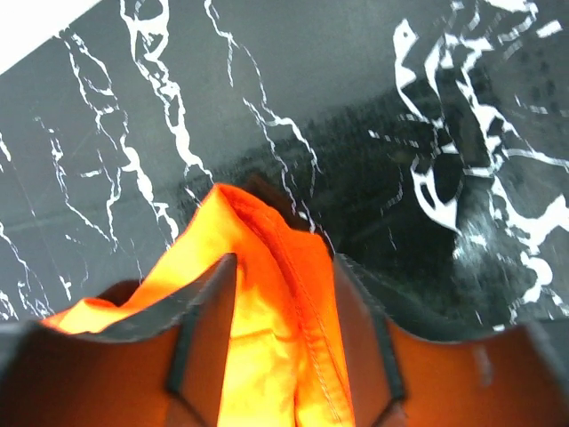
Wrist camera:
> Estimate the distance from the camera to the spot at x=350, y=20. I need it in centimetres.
Approx. 13.1 cm
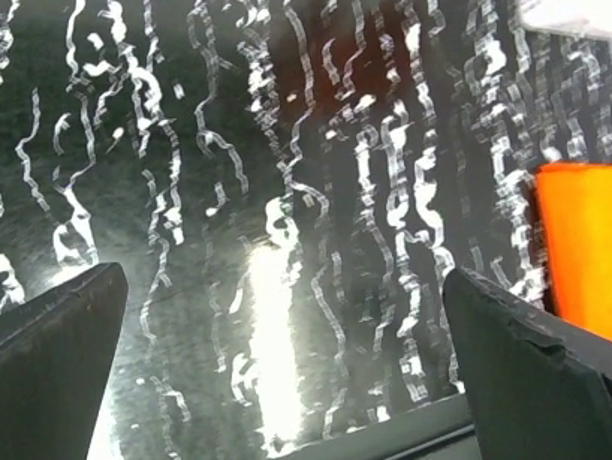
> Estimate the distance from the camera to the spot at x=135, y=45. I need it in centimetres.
Approx. 42.5 cm
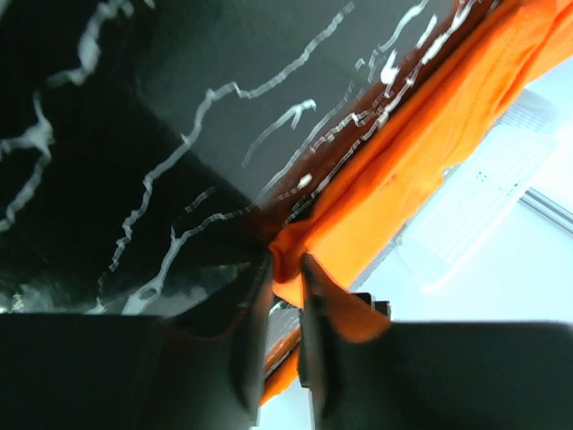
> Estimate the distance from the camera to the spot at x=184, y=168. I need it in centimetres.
Approx. 7.6 cm
